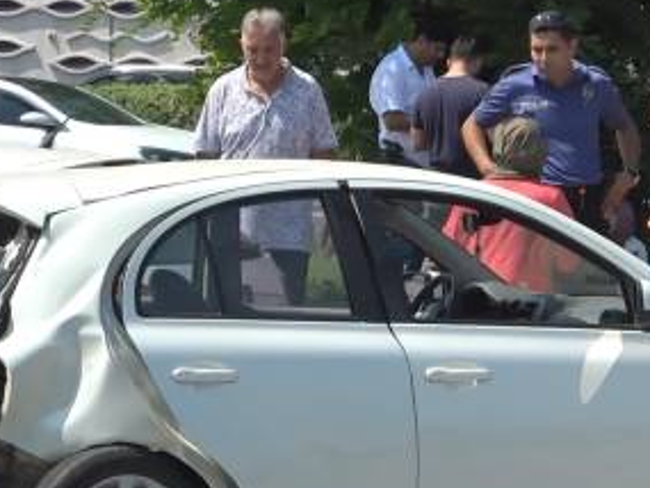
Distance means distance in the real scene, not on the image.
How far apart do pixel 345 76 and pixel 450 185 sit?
7513 mm

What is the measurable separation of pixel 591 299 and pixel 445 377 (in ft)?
2.16

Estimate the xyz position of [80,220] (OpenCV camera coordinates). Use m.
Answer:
(-0.77, -0.08, 7.86)

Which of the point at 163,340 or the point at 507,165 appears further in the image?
the point at 507,165

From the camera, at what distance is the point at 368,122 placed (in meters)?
15.8

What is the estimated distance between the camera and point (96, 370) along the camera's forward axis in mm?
7663

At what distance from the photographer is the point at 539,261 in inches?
329

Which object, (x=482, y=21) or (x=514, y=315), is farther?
(x=482, y=21)

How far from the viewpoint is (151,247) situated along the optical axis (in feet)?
25.8

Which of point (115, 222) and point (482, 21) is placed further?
point (482, 21)

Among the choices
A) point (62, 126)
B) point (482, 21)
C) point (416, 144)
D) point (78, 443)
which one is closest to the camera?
point (78, 443)

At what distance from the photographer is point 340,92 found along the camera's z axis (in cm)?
1582

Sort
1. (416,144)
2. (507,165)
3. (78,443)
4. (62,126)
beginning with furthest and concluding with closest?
(62,126) > (416,144) > (507,165) > (78,443)

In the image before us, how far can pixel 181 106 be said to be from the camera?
2461cm

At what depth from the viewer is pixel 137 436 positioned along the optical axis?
302 inches

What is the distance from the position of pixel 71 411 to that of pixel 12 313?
1.18 ft

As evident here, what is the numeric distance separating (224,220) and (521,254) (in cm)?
105

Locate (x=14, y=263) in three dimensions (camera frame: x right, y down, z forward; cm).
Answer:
(-97, 6, 787)

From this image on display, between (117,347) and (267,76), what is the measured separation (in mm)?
3806

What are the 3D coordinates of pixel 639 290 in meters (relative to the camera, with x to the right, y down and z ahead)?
(1.04, 0.15, 8.26)

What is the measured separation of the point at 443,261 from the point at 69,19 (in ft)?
96.4

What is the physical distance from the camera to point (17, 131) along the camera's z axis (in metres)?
21.7

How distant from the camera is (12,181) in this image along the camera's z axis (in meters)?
8.22
